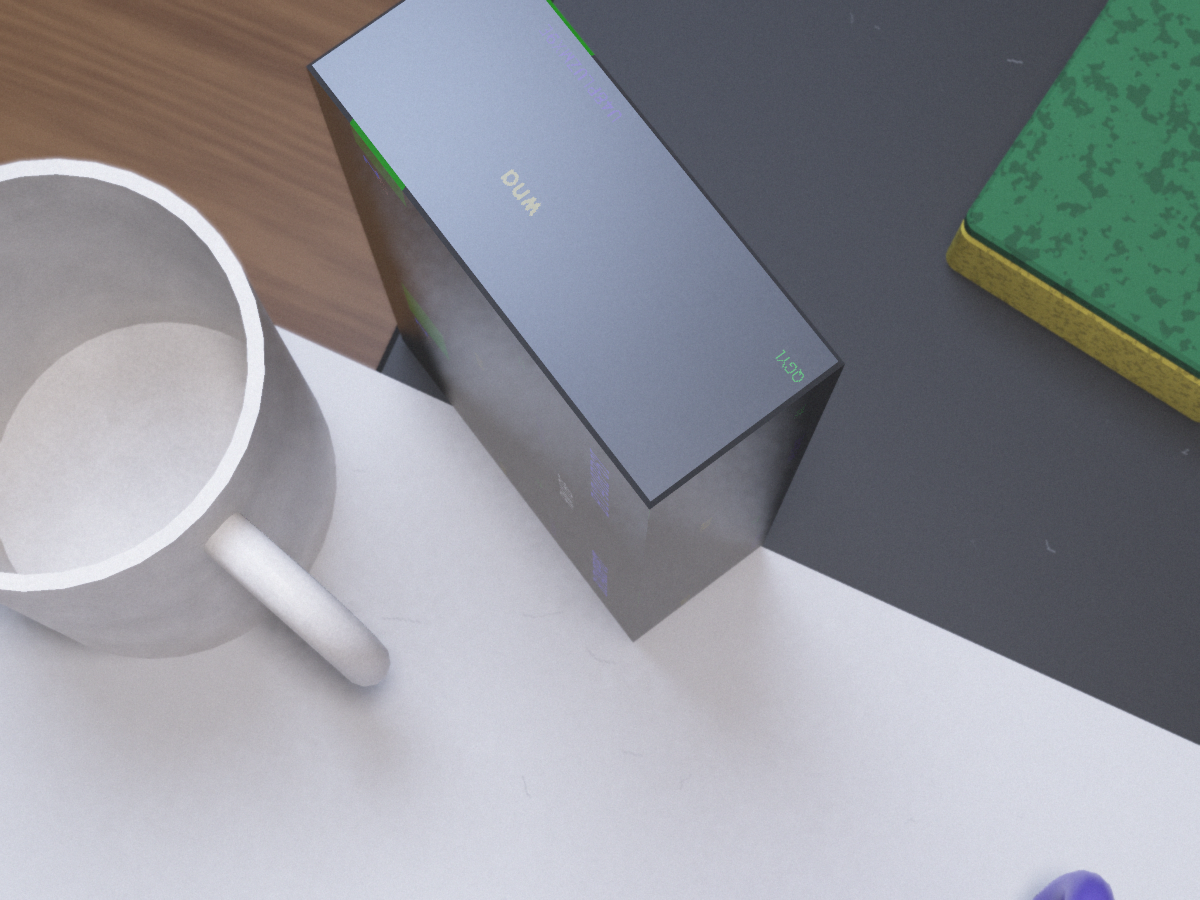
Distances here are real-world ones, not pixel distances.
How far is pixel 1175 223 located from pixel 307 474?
0.656 feet

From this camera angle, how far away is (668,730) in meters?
0.453

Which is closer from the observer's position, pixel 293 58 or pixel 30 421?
pixel 30 421

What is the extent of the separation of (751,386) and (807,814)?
0.566 ft

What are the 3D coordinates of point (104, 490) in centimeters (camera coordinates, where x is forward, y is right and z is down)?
(46.1, -11.4, 0.9)

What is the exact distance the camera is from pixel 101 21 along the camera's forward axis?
1182 millimetres

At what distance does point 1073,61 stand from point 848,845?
18.5 cm

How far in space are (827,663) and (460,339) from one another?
13.5 cm

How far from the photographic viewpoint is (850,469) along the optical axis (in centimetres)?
46.7

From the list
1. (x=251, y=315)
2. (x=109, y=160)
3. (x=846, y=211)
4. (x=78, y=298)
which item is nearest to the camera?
(x=251, y=315)

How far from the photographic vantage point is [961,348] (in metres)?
0.473

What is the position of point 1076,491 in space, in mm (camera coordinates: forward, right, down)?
(466, 111, 10)

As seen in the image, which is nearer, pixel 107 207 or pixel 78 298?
pixel 107 207

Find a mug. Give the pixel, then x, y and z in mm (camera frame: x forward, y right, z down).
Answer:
(153,431), at (464, -104, -4)

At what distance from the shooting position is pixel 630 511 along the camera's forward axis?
12.62 inches

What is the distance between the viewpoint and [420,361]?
0.468 metres

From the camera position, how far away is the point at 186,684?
456 millimetres

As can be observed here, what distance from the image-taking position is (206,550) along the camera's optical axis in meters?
0.377
